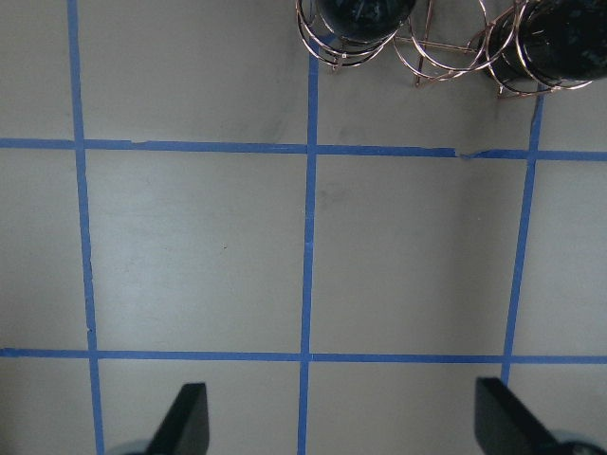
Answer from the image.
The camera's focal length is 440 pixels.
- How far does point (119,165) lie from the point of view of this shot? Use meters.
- 0.463m
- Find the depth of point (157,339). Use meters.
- 0.501m
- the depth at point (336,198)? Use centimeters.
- 47.4cm
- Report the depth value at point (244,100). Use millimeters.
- 452mm
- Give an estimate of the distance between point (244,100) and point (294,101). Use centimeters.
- 5.2cm
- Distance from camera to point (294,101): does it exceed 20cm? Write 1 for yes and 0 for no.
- 1
